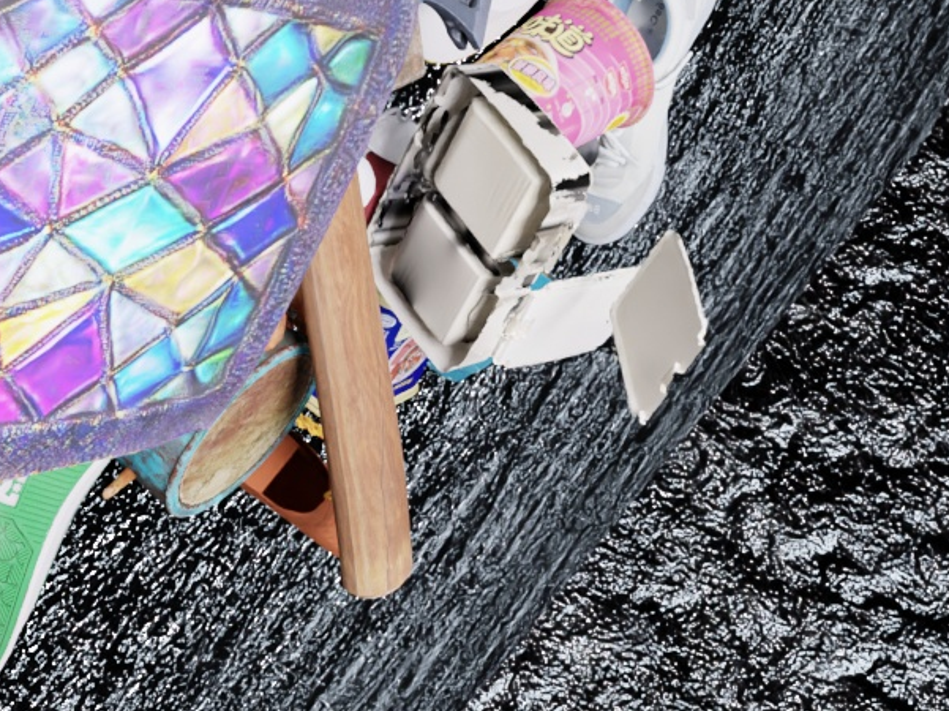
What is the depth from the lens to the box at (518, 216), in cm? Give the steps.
Opposite edges: (402, 158), (663, 402)
Actual size parallel to the image plane ≈ 18.2 cm
Size in pixels = √((663 - 402)² + (402 - 158)²) = 357 px
Focal length ≈ 1450 px
Depth = focal length × actual size / size in pixels = 1450 × 18.2 / 357 = 73.9 cm
